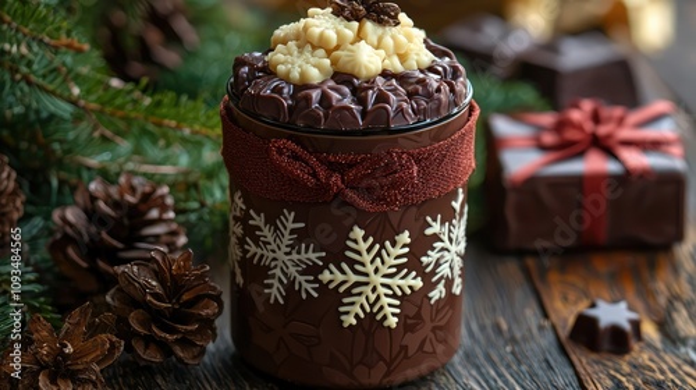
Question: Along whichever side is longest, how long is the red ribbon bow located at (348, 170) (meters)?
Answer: 0.091 m

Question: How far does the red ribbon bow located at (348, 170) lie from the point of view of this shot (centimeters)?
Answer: 63.9 cm

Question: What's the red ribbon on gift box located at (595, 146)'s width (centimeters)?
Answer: 8.3 cm

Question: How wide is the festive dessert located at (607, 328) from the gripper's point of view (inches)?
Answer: 1.1 in

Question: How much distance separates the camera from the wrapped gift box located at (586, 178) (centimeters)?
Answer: 78.0 cm

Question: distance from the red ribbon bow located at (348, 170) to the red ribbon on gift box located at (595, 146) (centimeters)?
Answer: 19.6 cm

